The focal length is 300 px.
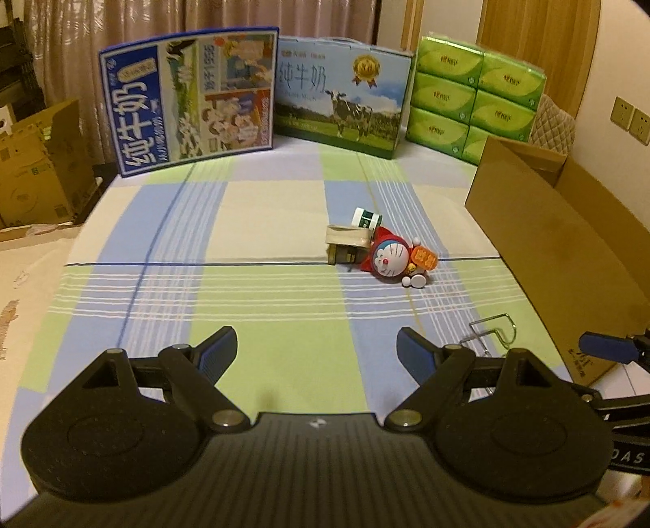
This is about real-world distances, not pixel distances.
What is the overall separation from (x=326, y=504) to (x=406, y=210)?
422 mm

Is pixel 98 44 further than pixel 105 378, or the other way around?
pixel 98 44

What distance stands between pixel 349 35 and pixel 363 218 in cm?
133.3

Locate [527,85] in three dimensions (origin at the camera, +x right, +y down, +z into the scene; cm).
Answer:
(40.7, -33.3, 41.0)

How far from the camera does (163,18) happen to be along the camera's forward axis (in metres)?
0.941

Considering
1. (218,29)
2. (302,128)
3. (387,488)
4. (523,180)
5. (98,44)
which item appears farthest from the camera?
(98,44)

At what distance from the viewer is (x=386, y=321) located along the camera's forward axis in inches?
11.27

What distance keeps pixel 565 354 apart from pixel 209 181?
21.19 inches

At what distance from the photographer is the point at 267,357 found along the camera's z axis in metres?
0.249

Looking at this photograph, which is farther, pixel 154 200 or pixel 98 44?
pixel 98 44

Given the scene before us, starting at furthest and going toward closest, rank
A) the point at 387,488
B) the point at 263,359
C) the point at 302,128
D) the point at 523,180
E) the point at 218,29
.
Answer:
the point at 302,128
the point at 218,29
the point at 523,180
the point at 263,359
the point at 387,488

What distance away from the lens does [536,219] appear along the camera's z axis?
29.2cm

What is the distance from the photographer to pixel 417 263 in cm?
30.5

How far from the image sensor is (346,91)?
1.569 ft

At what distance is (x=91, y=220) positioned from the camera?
35.5 cm

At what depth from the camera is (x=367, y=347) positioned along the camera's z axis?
0.263 meters

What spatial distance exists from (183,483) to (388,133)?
0.557 meters

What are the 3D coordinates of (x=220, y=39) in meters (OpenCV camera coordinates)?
(-0.145, -0.326, 0.351)

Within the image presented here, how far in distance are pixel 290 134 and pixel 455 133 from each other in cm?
34.7

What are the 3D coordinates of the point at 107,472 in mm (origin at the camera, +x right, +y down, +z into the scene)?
(-39, 40, 35)

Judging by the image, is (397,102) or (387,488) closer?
(387,488)

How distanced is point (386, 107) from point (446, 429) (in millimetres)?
524

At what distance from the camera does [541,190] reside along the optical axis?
277 mm
